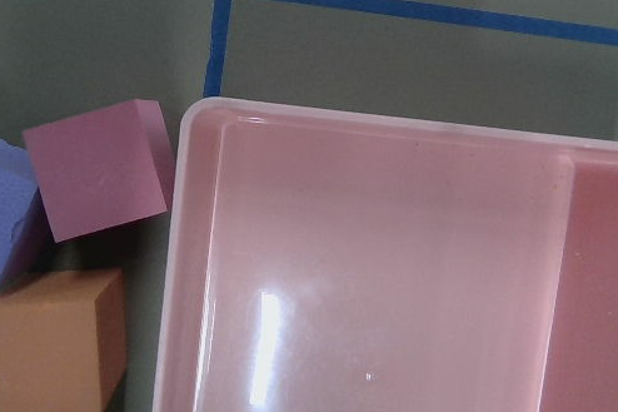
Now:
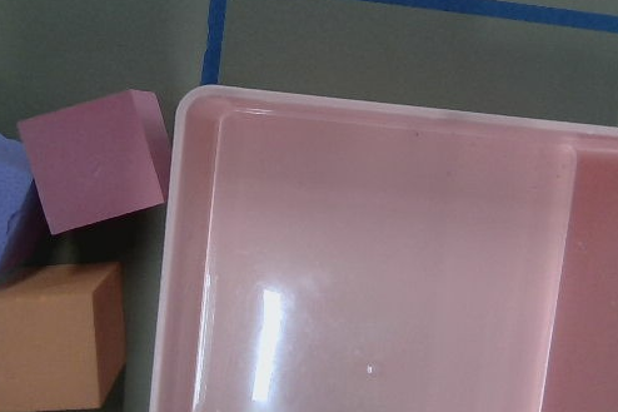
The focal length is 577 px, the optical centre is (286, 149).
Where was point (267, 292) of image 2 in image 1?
[267, 300]
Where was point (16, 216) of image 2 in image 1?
[21, 223]
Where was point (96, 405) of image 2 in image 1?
[98, 411]
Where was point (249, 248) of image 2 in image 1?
[250, 256]
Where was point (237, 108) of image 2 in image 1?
[239, 117]
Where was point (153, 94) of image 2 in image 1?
[156, 103]
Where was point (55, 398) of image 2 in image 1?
[57, 404]
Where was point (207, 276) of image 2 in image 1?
[208, 284]
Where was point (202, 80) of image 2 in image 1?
[204, 90]
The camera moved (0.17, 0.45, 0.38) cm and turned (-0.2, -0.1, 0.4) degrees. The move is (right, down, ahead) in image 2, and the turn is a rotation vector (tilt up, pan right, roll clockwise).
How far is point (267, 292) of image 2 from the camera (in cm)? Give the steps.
In image 1: (267, 300)
Lens distortion: small
Without the rotation = (267, 300) rotated by (0.2, 0.1, -0.4) degrees = (269, 298)
Parallax in y = 298 − 292 = 6 px, too small to triangulate
Estimated depth ≈ 36.1 cm
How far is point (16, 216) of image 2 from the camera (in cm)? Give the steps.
In image 1: (21, 223)
Lens distortion: small
Without the rotation = (21, 223) rotated by (0.2, 0.1, -0.4) degrees = (23, 223)
Parallax in x = 23 − 16 = 7 px, too small to triangulate
Estimated depth ≈ 29.7 cm
